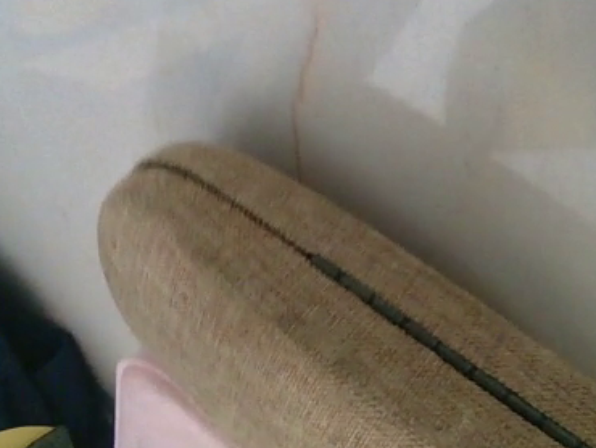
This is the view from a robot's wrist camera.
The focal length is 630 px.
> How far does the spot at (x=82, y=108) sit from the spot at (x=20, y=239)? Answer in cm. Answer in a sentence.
The spot at (x=20, y=239) and the spot at (x=82, y=108) are 8.5 cm apart.
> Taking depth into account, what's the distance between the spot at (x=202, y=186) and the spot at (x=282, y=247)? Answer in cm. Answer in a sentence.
The spot at (x=282, y=247) lies at a distance from the spot at (x=202, y=186) of about 2.0 cm.
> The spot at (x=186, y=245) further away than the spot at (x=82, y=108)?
Nope.
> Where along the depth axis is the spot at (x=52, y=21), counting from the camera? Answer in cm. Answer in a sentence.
The camera depth at the spot at (x=52, y=21) is 15.6 cm.
